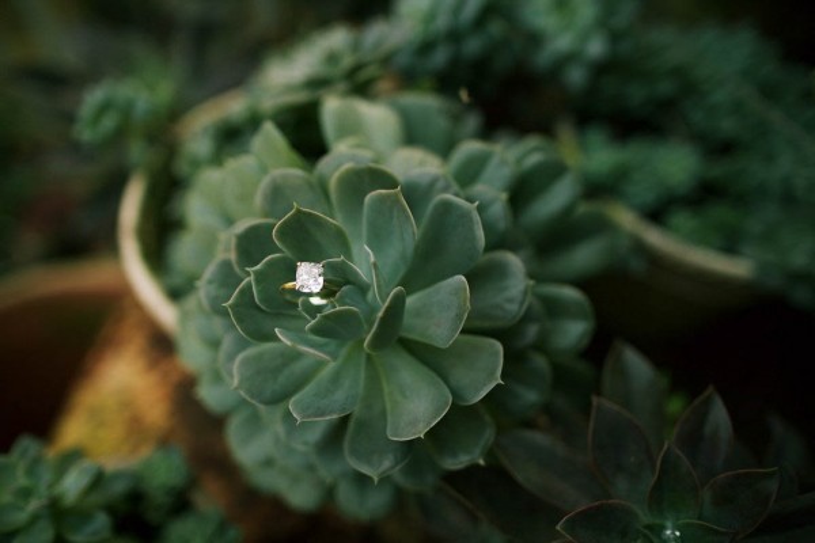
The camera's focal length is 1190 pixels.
Prompt: From this photo, how wide is the green succulent rosette located at (379, 308)? Give it in cm. No need to be exact.
Response: 12

Prompt: How far away does the green leaf with red edge located at (549, 469) sit from the point where this was shot? Give it in cm. No need to be exact.
Response: 36

Prompt: Does the thick fleshy leaf located at (372, 432) measure less than 3.8 cm from side to side?
Response: yes

